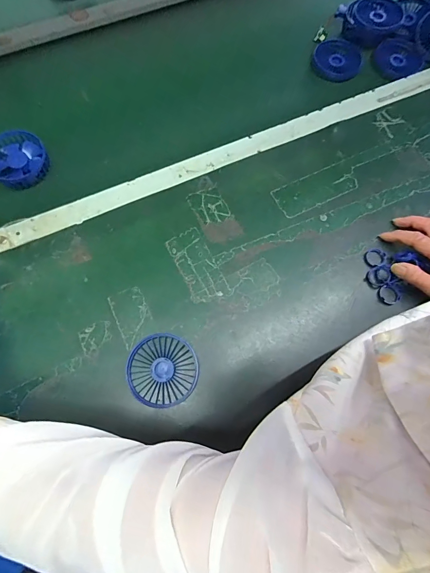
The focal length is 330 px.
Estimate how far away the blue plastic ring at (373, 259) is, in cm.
47.2
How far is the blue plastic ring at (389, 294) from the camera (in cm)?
45.7
